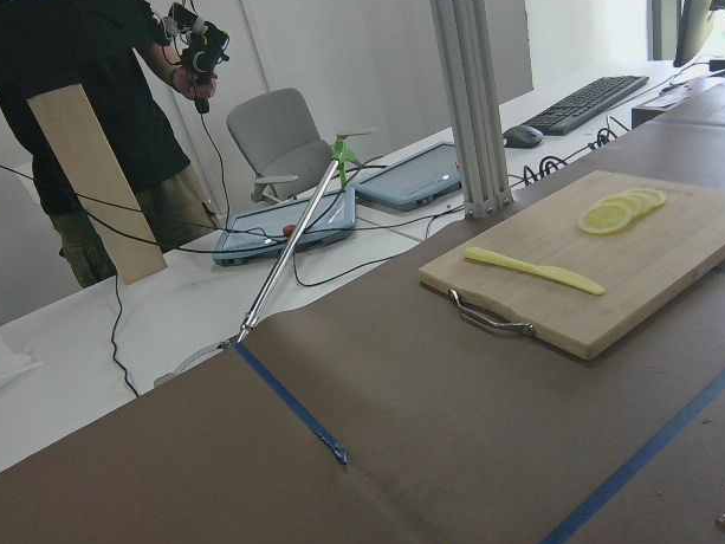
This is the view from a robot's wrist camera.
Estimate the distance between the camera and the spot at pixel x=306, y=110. Approximately 2340 mm.
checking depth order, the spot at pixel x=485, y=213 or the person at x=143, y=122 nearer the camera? The spot at pixel x=485, y=213, by the look of it.
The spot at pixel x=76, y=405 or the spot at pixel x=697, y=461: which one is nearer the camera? The spot at pixel x=697, y=461 sits closer.
